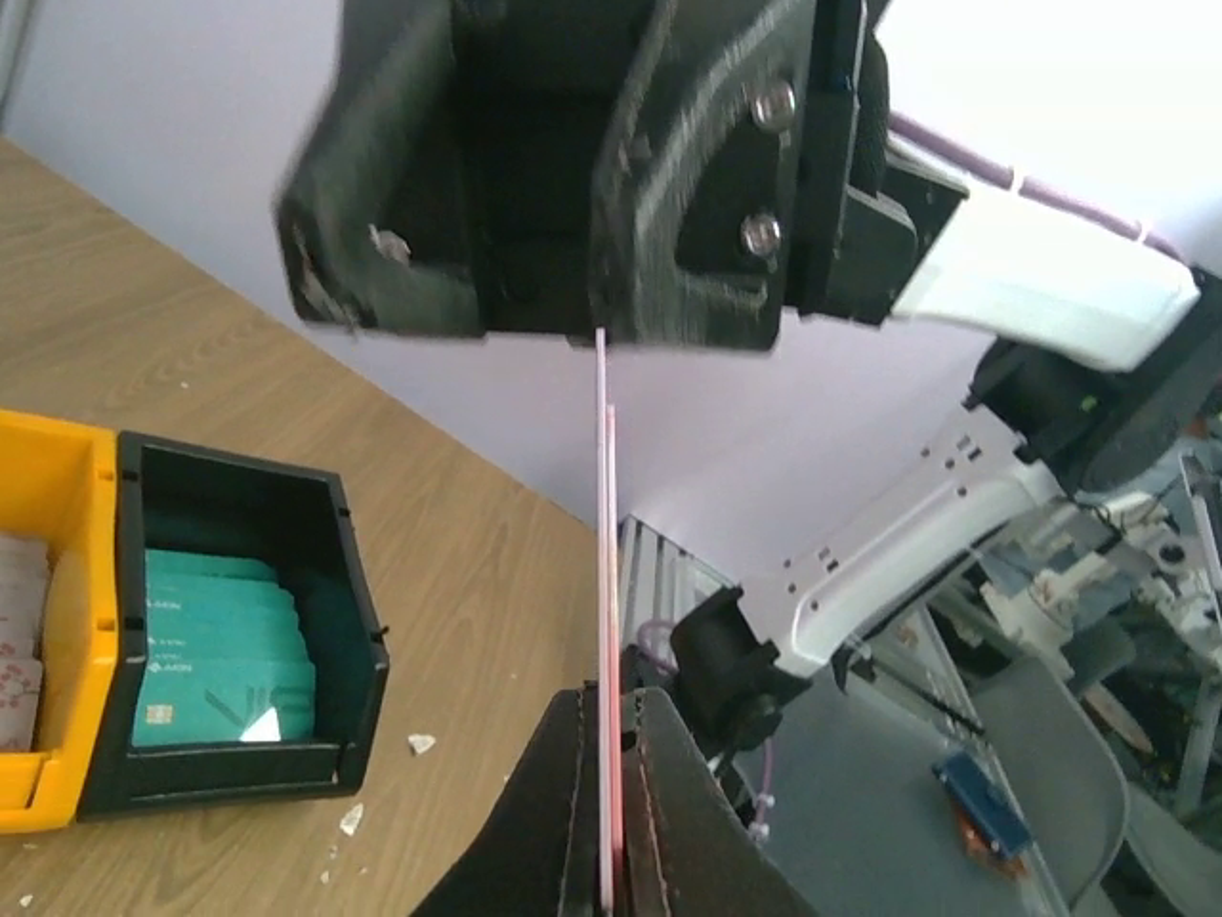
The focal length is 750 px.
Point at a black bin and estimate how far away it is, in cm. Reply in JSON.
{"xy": [354, 669], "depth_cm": 38.4}
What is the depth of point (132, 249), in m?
0.635
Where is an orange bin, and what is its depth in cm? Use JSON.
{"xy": [48, 803], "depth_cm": 28.3}
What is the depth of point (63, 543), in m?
0.359
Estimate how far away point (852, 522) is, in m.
0.465
